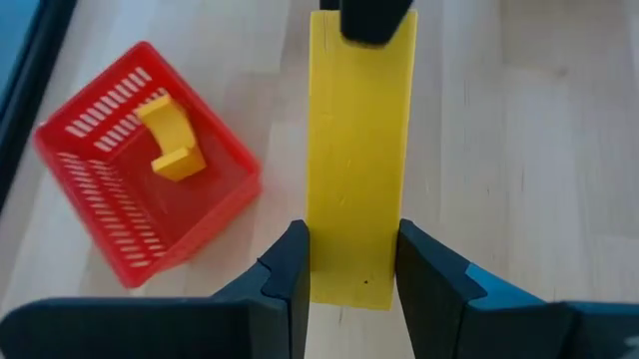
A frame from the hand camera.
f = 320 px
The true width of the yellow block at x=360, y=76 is 1.1 inches.
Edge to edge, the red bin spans 4.6 inches.
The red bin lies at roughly 10.8 inches from the camera.
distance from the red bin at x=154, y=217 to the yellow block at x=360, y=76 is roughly 9.7 inches
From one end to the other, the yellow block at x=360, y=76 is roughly 3.1 inches.
